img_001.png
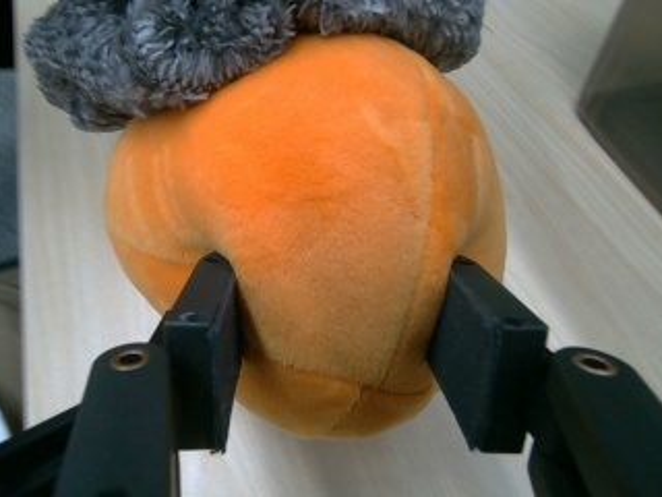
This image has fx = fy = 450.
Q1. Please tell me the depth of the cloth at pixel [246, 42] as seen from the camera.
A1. 87mm

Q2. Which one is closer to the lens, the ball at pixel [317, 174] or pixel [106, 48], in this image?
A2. The ball at pixel [317, 174]

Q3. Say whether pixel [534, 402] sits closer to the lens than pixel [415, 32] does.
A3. Yes

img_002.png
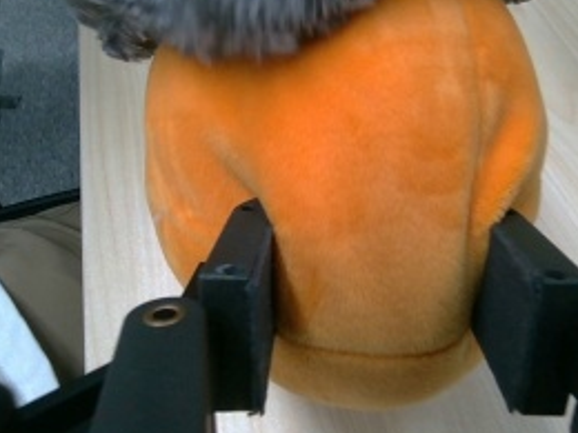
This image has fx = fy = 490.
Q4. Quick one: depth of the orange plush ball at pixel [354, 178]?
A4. 78mm

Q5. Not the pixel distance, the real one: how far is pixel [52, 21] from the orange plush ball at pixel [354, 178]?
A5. 1612mm

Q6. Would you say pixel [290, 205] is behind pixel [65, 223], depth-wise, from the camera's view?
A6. No

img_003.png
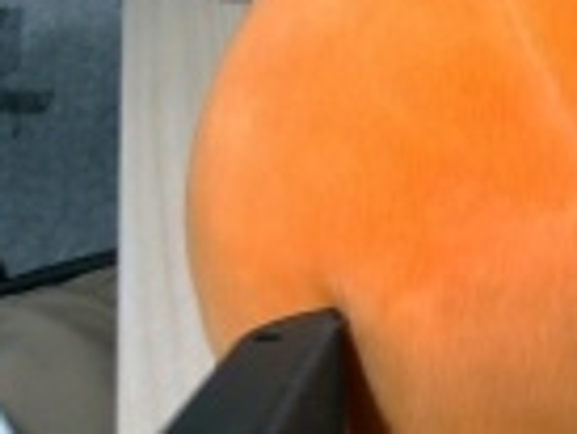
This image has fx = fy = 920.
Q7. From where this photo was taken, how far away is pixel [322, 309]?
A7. 97mm

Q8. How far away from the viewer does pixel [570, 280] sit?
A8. 80mm

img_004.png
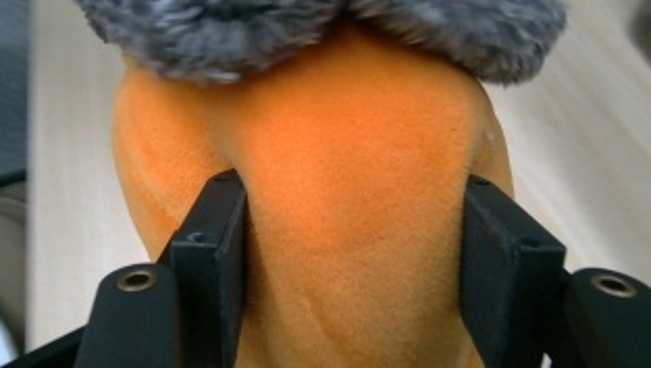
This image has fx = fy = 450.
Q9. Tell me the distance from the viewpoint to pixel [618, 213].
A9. 211mm

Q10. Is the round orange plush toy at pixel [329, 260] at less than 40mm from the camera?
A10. No

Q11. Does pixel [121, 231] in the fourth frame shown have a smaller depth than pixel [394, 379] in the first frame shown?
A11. No

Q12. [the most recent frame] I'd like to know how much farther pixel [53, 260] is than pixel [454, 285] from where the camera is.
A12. 103mm

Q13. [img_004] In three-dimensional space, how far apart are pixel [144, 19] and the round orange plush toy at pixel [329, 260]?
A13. 60mm

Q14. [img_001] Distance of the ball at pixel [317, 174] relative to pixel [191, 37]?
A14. 37mm

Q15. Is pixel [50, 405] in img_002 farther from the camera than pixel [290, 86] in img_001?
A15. No

